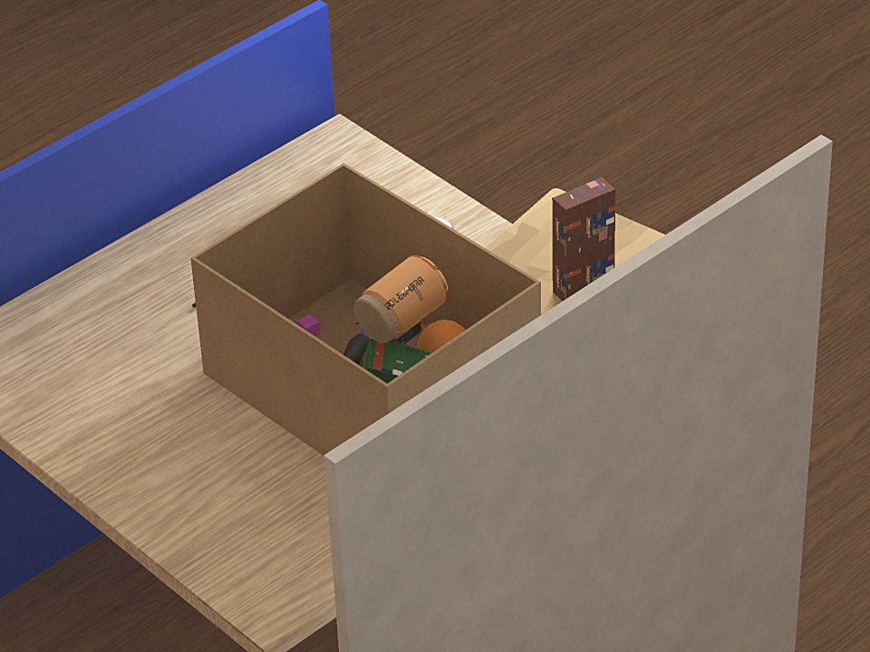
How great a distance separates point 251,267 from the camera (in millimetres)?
4217

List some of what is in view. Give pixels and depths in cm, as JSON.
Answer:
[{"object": "jar", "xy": [401, 299], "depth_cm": 402.8}, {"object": "block", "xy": [310, 324], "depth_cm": 429.2}]

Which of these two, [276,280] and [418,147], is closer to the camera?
[276,280]

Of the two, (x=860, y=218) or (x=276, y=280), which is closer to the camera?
(x=276, y=280)

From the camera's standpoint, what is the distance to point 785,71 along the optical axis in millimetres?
5794

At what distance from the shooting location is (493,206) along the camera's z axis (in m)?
5.50

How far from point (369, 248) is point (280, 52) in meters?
0.44

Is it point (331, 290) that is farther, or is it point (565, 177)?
point (565, 177)

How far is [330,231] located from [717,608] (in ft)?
2.62

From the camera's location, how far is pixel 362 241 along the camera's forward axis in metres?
4.33

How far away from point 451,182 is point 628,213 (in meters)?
0.35

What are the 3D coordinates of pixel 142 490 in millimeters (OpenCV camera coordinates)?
(-411, 231, 4074)

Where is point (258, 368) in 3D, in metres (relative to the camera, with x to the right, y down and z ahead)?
(-0.251, 0.060, 4.128)

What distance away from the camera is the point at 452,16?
5.97 metres

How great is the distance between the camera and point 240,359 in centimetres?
415.5

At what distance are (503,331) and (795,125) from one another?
1.77 meters

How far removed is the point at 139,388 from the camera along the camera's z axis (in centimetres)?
423.7

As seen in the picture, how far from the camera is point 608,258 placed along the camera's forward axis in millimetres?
4340
